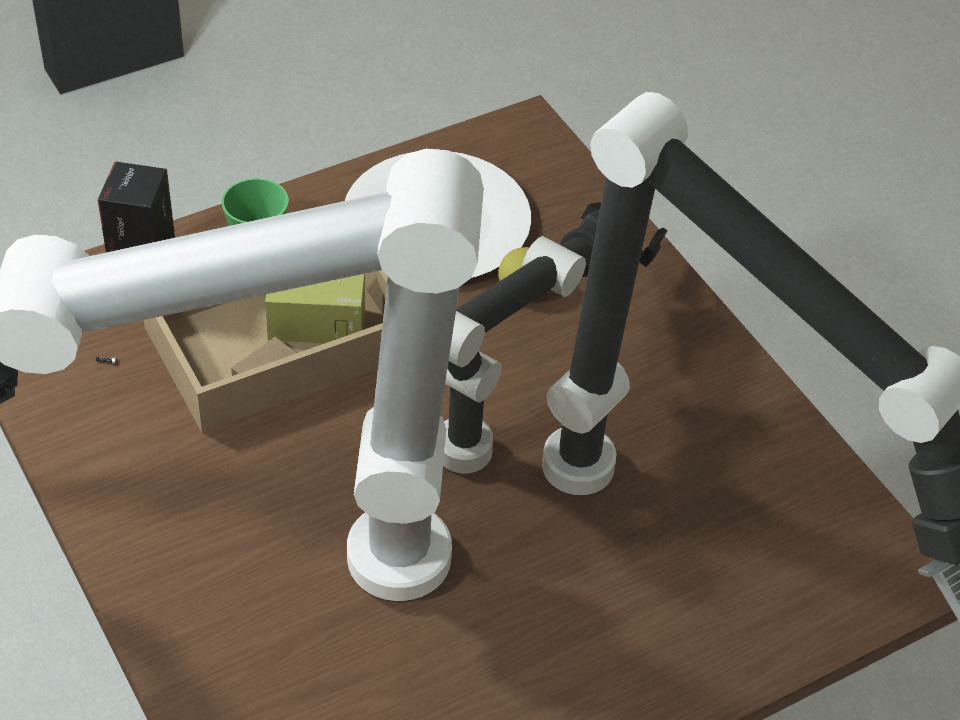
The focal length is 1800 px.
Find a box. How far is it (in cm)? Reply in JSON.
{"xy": [317, 311], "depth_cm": 231.2}
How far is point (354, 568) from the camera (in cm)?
209.3
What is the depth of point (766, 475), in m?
2.25
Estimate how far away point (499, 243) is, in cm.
248.3
